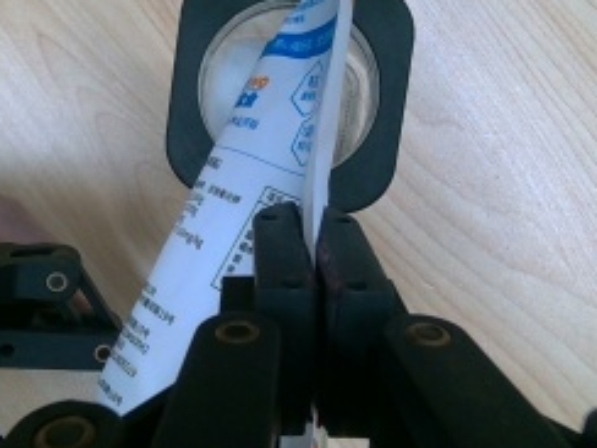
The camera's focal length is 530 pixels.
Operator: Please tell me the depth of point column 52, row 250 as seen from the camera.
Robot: The z-distance from the camera to point column 52, row 250 is 5.0 in.
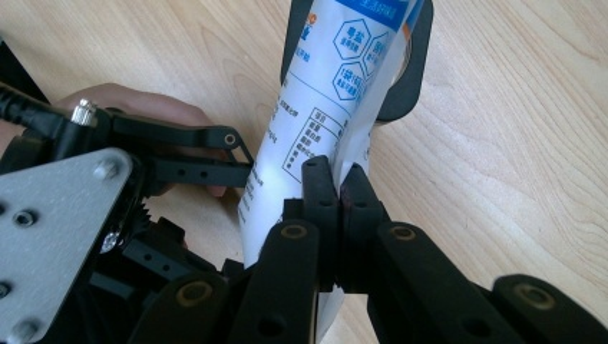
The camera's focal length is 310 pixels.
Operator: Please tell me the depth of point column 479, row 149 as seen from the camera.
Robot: The z-distance from the camera to point column 479, row 149 is 9.4 in.
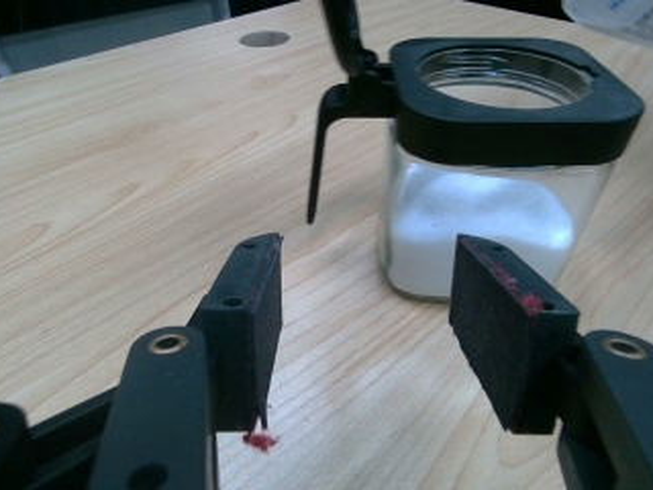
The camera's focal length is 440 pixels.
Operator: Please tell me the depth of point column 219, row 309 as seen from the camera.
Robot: The z-distance from the camera to point column 219, row 309 is 2.7 in.
